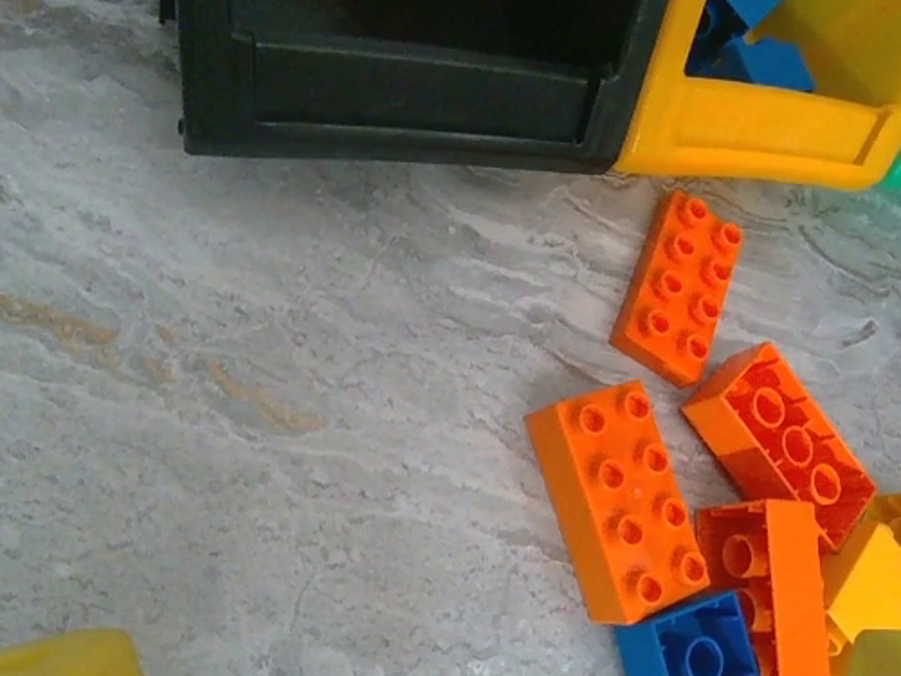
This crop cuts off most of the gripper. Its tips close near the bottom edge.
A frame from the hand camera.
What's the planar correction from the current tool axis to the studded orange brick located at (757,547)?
3.1 inches right; 2.2 inches down

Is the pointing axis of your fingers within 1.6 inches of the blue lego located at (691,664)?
No

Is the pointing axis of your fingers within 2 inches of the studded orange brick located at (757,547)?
No

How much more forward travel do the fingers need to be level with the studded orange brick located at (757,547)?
4.1 inches

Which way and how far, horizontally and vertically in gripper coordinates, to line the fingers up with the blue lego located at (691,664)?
2.2 inches right; 3.2 inches down

